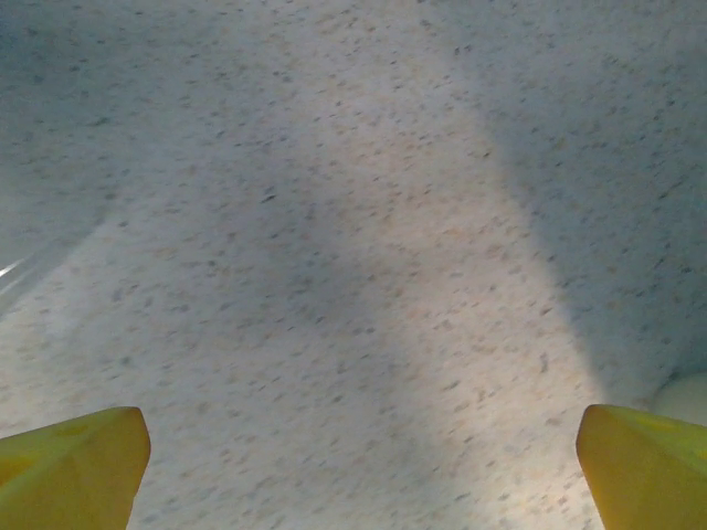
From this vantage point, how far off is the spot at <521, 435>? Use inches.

About 7.4 inches from the camera.

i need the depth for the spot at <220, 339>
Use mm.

Approximately 200 millimeters.

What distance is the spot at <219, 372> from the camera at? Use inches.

Looks like 7.7 inches.

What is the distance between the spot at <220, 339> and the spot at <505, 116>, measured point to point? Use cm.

Close to 18.4 centimeters.

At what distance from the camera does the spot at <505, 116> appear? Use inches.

I'd estimate 8.9 inches.

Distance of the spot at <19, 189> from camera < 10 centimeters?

no

